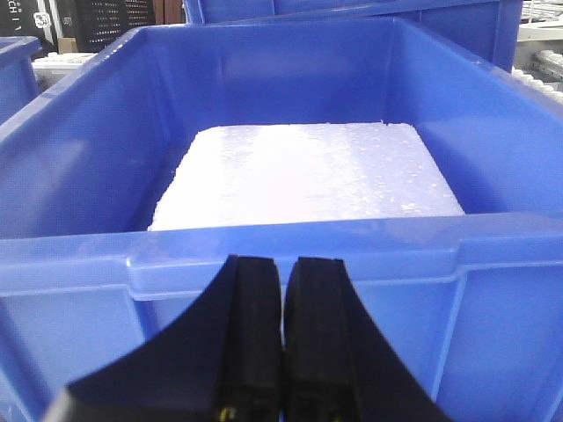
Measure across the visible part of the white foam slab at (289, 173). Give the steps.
Physical span ≈ 24.5 cm
Endpoints: (173, 179), (436, 166)
Apparent span = √((436 − 173)² + (179 − 166)²) = 263 px
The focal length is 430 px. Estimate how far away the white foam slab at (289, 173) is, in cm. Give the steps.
Distance = focal length × physical span / apparent span = 430 × 24.5 / 263 = 40.1 cm
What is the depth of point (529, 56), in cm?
108.2
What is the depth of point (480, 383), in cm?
22.4
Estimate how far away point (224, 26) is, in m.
0.559
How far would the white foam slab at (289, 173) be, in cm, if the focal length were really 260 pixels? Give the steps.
Distance = focal length × physical span / apparent span = 260 × 24.5 / 263 = 24.2 cm
